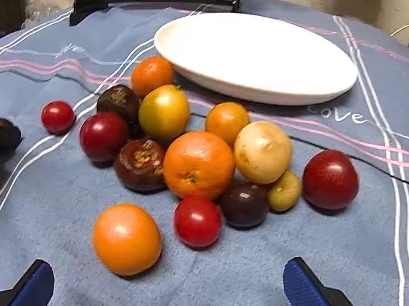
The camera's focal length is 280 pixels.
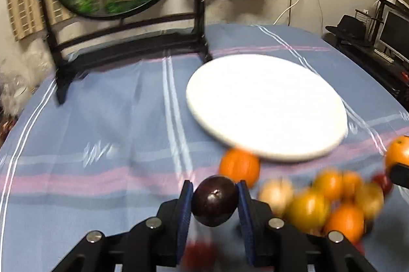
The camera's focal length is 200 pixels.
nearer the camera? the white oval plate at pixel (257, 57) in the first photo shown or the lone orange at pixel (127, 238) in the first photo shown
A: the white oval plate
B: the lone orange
B
